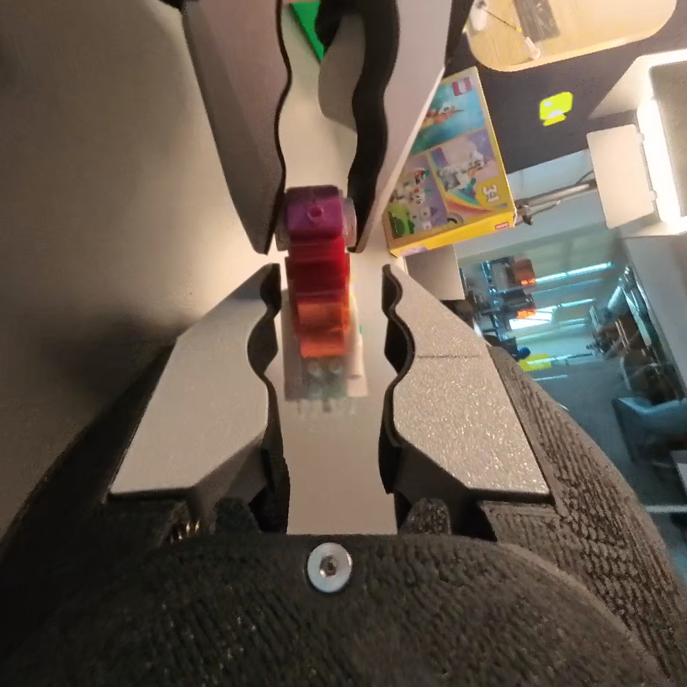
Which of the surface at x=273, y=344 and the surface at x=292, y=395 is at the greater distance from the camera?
surface at x=292, y=395
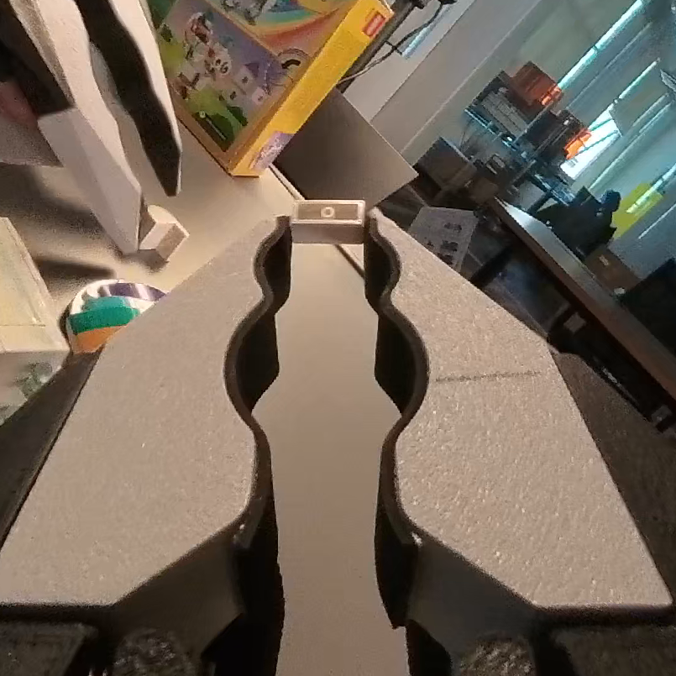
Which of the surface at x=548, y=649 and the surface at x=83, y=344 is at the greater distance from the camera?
surface at x=83, y=344
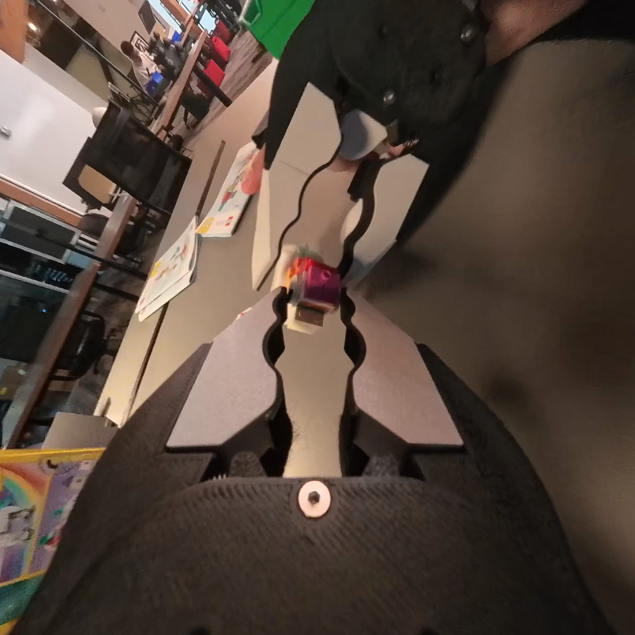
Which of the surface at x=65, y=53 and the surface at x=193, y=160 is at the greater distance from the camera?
surface at x=65, y=53
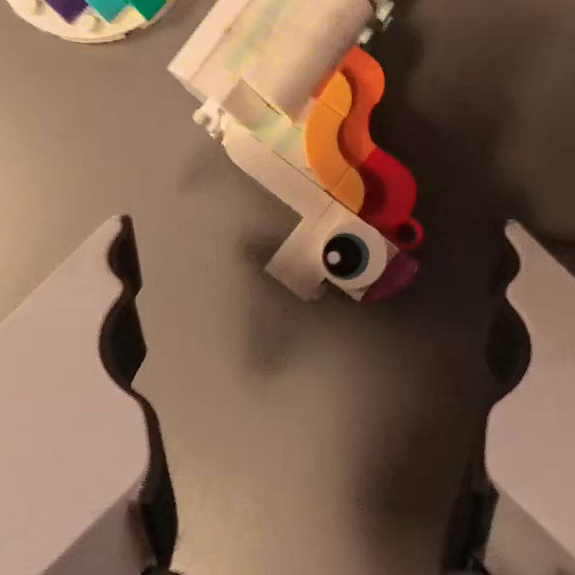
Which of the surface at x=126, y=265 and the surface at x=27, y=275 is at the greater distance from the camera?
surface at x=27, y=275
